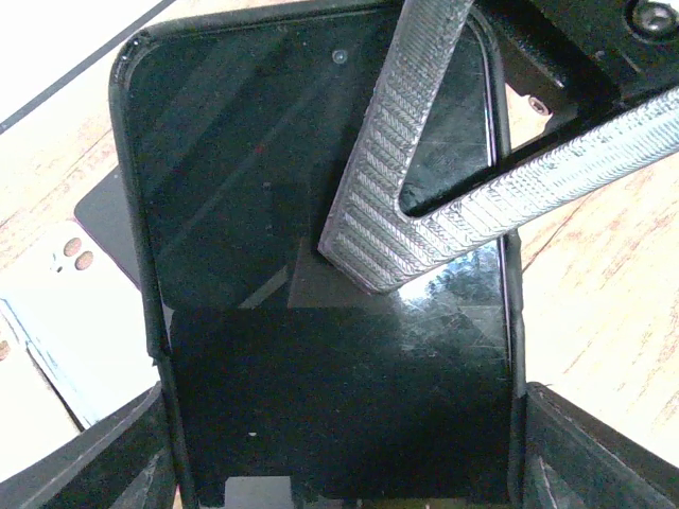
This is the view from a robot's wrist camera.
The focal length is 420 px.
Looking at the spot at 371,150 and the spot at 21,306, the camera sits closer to the spot at 371,150.
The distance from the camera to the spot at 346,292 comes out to 8 cm.
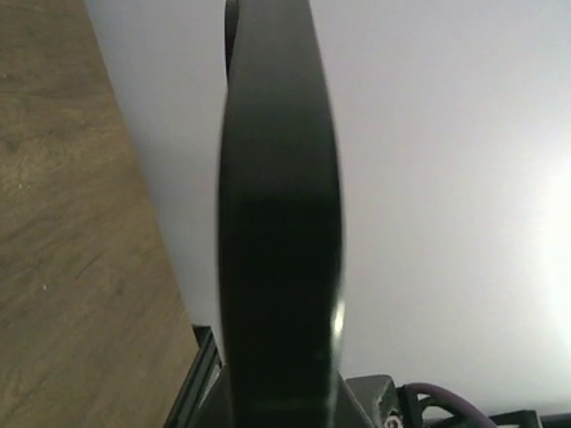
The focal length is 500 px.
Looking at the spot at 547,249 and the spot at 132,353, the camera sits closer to the spot at 132,353.
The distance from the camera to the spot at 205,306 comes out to 87 cm.
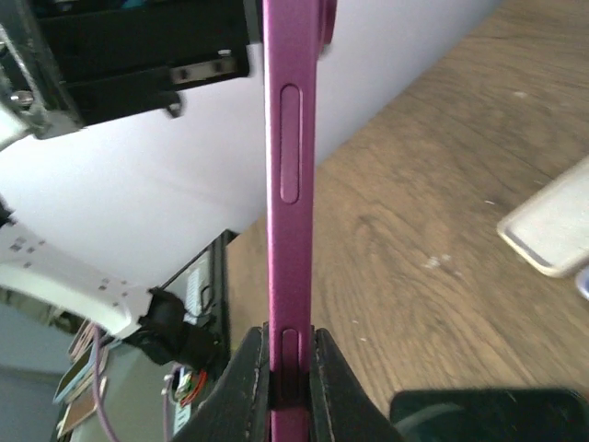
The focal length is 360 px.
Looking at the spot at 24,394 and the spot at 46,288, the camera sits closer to the spot at 46,288.
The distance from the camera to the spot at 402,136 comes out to 56 cm.
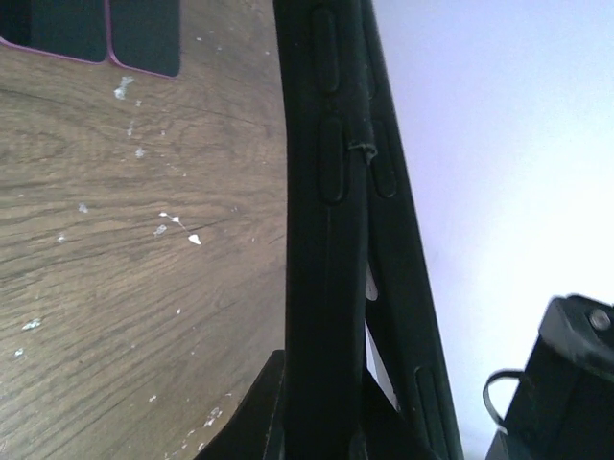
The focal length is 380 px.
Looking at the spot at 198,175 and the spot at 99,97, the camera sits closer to the spot at 99,97.
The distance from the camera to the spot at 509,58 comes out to 65 cm.
